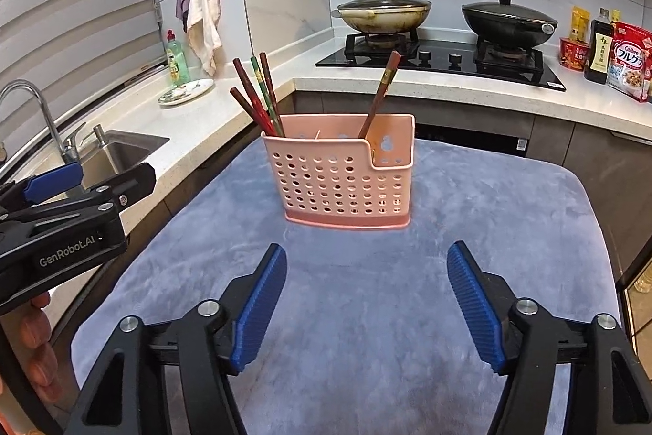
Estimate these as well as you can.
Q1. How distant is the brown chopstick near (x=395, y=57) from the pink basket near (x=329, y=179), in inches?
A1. about 6.6 inches

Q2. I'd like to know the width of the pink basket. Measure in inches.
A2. about 7.0 inches

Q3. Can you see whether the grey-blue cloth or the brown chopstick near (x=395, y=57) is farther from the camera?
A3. the brown chopstick

